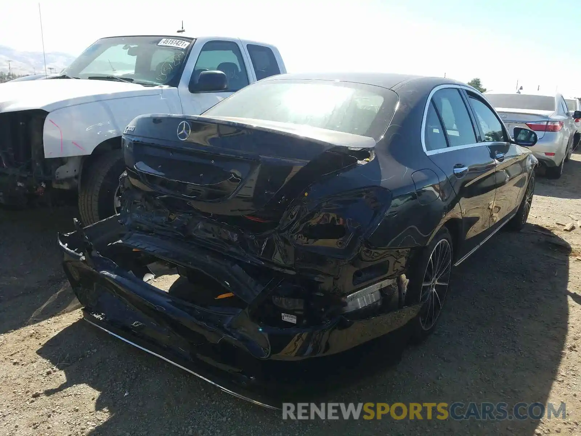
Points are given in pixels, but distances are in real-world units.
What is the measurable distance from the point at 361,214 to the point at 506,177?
2626 mm

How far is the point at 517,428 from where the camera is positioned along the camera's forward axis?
94.7 inches

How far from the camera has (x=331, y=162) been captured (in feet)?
7.10

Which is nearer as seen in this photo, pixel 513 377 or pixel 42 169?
pixel 513 377

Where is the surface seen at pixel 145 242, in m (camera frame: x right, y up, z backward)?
(-0.84, -0.14, -2.63)

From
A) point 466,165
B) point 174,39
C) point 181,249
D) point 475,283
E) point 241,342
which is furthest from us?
point 174,39

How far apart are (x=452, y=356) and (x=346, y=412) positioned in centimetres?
96

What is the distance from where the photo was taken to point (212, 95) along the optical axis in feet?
16.8

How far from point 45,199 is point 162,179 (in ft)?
7.04

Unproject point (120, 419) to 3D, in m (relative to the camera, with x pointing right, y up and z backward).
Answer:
(-0.86, -1.01, -2.29)

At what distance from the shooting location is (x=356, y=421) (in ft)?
7.83

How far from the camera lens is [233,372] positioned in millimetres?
2195

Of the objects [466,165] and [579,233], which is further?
[579,233]

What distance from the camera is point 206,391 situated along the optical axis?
2.51m

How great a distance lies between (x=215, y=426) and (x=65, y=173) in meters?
2.69

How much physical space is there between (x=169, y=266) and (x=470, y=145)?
2.42m

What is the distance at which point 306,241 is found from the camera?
2092mm

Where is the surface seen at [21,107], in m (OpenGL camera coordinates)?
(-2.13, 0.88, -3.60)

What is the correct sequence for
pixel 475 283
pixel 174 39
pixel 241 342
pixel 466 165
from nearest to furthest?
pixel 241 342 → pixel 466 165 → pixel 475 283 → pixel 174 39

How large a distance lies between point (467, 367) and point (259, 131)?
6.52 feet

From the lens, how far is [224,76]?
187 inches

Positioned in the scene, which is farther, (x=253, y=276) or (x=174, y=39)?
(x=174, y=39)

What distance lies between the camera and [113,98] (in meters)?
4.09
